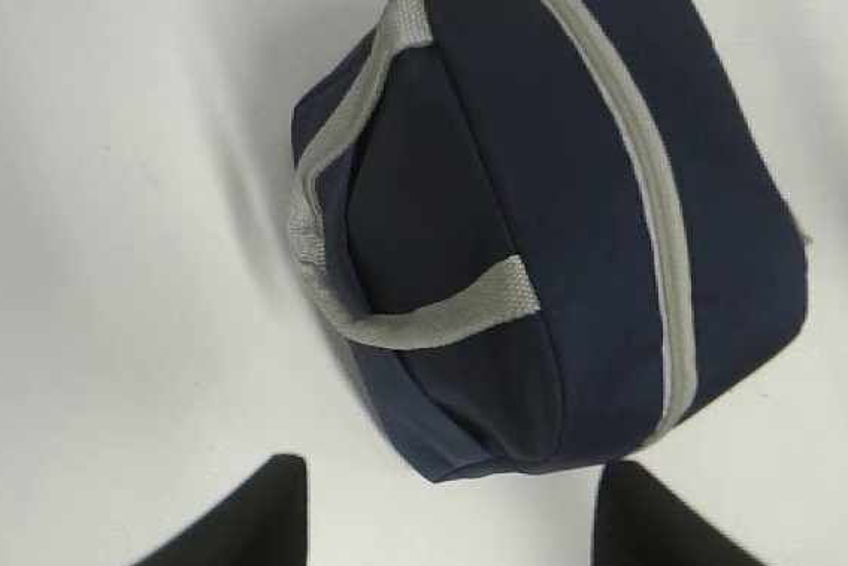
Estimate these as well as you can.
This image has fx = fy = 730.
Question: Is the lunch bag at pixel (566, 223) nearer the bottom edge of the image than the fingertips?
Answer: No.

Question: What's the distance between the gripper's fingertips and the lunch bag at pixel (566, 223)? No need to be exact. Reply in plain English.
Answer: From the end effector fingertips to the lunch bag at pixel (566, 223) it is 6 inches.

